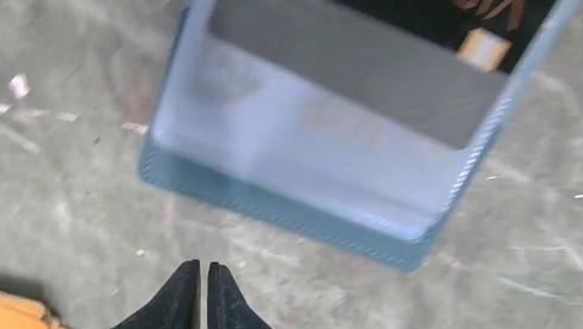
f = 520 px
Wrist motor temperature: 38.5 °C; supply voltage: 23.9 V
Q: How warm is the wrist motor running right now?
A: 38.5 °C
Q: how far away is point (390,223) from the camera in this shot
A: 17.8 cm.
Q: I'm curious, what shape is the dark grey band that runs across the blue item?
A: It is a long rectangular strip with a rounded corner.
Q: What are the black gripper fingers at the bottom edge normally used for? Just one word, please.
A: Grasping
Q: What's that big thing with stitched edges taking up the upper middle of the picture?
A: A teal-blue card holder
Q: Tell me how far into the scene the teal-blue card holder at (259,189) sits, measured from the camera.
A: 17.1 cm.
